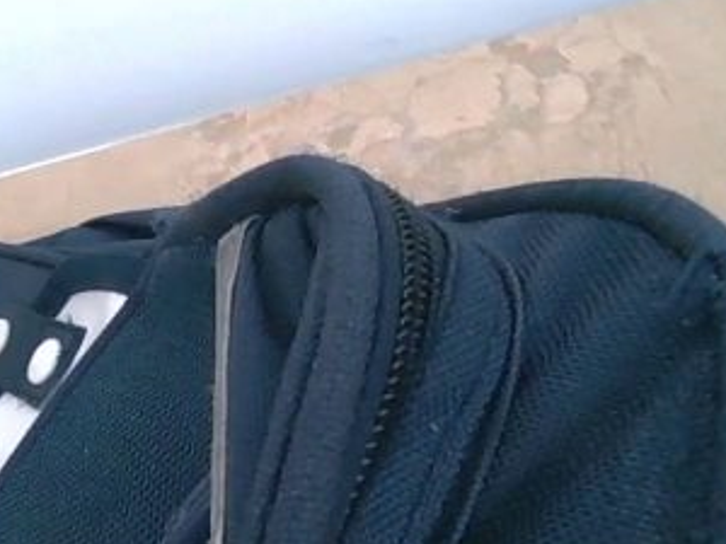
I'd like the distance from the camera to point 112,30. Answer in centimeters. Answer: The camera is 51.0 cm from point 112,30.
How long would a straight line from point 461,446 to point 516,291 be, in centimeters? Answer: I'd say 2.1 cm.
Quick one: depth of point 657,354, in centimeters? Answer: Roughly 10.7 cm from the viewpoint.
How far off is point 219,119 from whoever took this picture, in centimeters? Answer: The depth is 51.3 cm.
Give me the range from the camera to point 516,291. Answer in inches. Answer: Maybe 4.5 in.
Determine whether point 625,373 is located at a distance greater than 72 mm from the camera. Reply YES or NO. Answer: YES.
